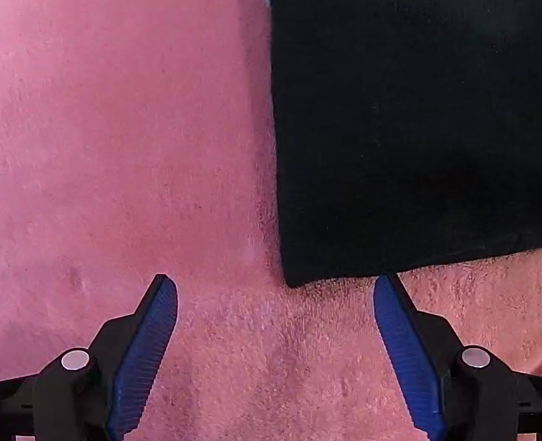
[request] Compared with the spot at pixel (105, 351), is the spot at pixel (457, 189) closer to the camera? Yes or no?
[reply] No
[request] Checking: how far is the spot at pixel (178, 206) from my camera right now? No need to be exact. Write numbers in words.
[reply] Sixteen centimetres
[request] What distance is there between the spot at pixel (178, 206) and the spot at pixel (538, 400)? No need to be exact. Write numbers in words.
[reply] Fifteen centimetres
